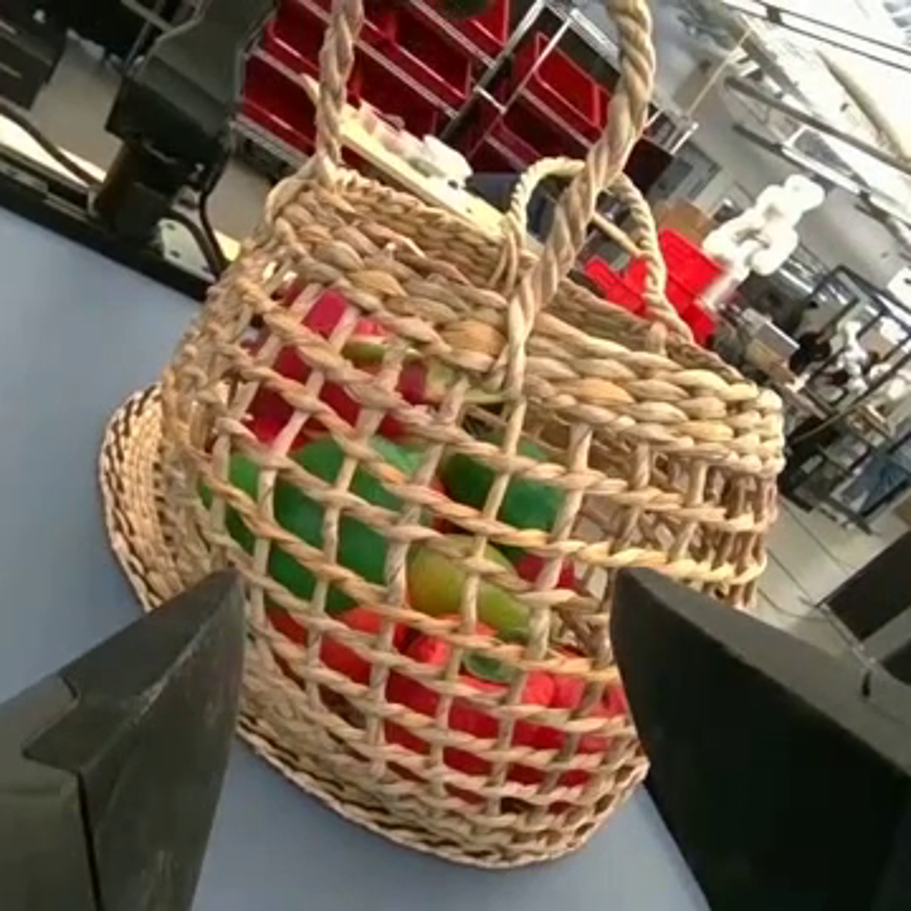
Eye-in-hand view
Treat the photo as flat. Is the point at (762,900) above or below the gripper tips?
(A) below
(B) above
A
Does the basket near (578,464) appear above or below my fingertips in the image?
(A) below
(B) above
B
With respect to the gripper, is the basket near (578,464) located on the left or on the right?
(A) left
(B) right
B
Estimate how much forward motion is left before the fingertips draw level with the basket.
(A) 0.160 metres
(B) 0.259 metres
A
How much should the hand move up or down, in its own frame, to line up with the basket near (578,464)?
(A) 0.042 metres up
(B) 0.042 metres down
B
